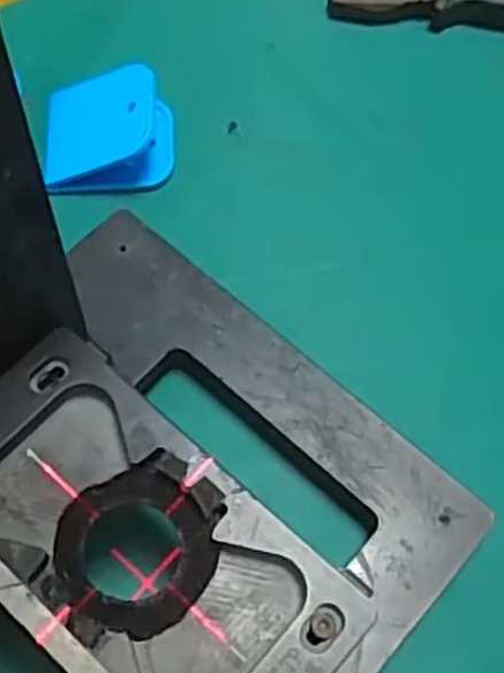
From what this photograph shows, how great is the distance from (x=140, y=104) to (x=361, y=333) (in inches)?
5.40

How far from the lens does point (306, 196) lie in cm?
38.6

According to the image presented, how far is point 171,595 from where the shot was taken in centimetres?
23.8

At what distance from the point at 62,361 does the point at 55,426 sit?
2.0 centimetres

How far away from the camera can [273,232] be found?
38.1cm

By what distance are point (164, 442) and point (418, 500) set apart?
0.10 meters

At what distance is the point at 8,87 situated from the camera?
0.18m

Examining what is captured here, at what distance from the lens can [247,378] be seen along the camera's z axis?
315mm

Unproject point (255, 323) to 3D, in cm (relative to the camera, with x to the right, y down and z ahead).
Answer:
(0.1, -0.5, 32.4)

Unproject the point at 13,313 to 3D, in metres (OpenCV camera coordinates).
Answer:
(-0.071, -0.007, 0.245)

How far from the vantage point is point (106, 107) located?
1.174ft

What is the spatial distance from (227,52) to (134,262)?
0.14m

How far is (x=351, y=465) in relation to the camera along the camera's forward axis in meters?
0.30

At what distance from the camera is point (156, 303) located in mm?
326

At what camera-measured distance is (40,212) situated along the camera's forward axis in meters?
0.22

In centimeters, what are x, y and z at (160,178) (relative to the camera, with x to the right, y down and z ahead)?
(-4.0, -7.0, 37.0)
